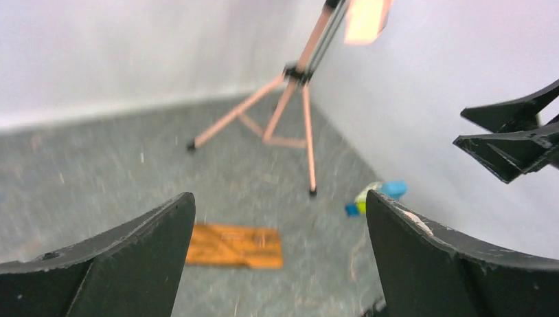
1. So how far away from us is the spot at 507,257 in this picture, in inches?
2.6 inches.
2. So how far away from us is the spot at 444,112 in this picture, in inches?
31.6 inches.
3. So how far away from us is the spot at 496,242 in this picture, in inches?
30.9 inches.
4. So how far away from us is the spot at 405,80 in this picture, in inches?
34.0 inches.
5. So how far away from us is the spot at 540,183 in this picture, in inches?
26.8 inches.
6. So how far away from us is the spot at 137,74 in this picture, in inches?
28.6 inches.
